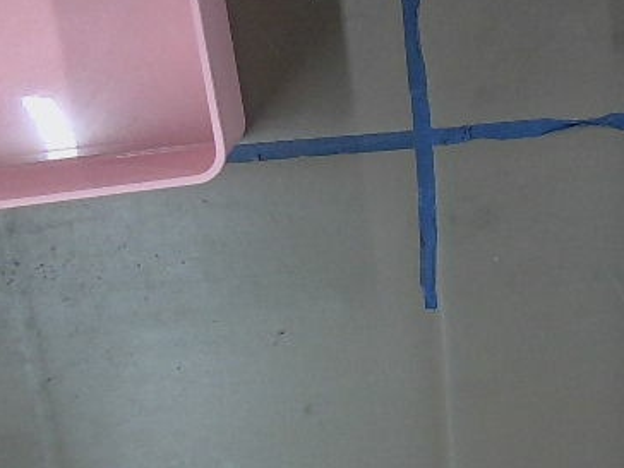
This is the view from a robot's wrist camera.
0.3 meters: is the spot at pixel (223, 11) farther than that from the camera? Yes.
